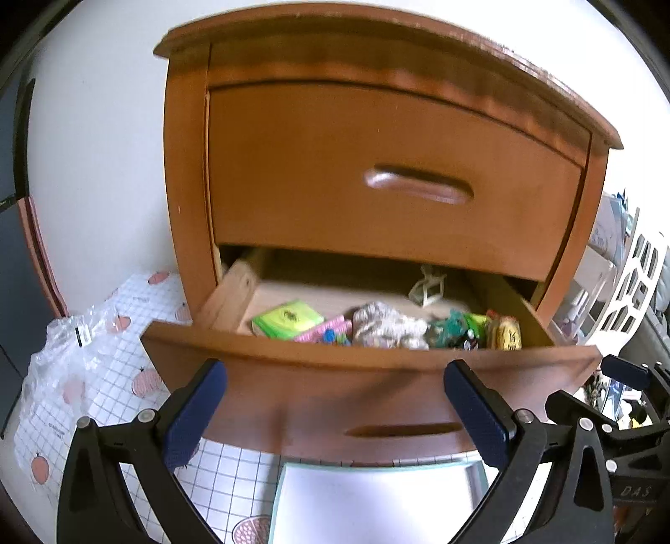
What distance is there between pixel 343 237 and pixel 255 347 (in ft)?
0.430

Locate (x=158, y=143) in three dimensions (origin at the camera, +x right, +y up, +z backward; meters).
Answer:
(-0.467, 0.374, -0.482)

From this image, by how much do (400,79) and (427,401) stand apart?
232mm

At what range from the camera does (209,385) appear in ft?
0.295

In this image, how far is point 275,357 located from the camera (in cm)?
12.8

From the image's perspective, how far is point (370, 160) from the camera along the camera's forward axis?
0.614 feet

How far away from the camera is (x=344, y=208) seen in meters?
0.211

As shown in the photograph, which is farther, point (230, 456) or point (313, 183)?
point (230, 456)

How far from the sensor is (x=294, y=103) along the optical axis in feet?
0.535

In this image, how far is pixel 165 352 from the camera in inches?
5.14

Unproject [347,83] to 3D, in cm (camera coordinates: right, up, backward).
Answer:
(1.0, 15.7, -15.4)

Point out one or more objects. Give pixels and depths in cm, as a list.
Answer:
- green packet (286, 320): 26.1 cm
- crumpled whitish cloth (387, 326): 25.6 cm
- white clip (427, 286): 34.7 cm
- green toy (450, 328): 27.7 cm
- yellow snack pack (507, 332): 24.1 cm
- pink clip (322, 328): 25.9 cm

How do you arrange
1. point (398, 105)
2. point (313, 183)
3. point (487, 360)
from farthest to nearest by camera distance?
1. point (313, 183)
2. point (398, 105)
3. point (487, 360)

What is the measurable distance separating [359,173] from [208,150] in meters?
0.134

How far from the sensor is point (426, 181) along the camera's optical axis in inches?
7.72

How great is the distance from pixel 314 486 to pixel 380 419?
0.225 meters

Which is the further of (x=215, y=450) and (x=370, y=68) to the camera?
(x=215, y=450)

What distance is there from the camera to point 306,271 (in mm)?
393
